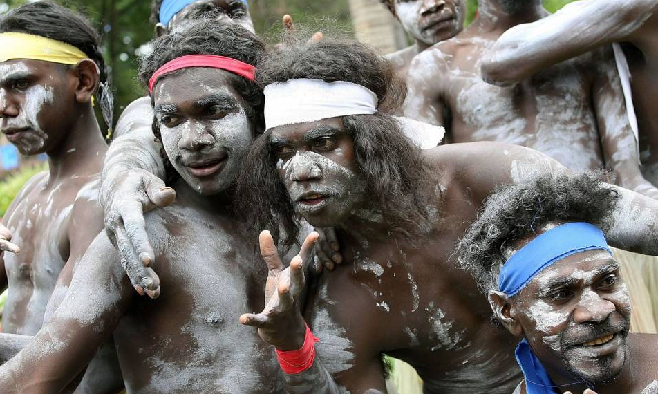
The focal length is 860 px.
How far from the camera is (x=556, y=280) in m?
2.31

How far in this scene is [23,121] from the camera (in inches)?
134

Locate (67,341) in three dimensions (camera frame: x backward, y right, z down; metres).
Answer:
(-2.55, -0.78, 0.43)

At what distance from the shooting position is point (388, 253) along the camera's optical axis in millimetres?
2933

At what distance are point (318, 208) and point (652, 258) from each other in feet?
5.49

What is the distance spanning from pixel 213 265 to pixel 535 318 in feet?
3.67

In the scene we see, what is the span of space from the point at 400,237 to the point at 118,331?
100 cm

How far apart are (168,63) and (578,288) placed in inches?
62.5

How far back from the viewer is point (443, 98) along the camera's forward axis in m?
3.74

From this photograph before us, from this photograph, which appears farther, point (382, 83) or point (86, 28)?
point (86, 28)

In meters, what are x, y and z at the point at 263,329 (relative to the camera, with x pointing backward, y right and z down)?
(-2.52, -0.19, 0.39)

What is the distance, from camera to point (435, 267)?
2.90 meters

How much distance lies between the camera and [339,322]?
2.92 metres

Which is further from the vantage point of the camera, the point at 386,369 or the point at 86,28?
the point at 86,28

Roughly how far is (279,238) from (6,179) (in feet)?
32.8

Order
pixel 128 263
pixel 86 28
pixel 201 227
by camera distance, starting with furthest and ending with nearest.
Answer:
pixel 86 28 → pixel 201 227 → pixel 128 263

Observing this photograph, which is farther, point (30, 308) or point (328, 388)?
point (30, 308)

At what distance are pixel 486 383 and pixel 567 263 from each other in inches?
33.7

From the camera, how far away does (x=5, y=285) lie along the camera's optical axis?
3.75m

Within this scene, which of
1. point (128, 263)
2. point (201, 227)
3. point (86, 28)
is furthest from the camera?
point (86, 28)

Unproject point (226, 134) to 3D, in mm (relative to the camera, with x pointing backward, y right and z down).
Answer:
(-2940, -352, -215)

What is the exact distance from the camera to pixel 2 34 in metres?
3.53

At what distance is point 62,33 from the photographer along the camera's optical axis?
3.57 meters
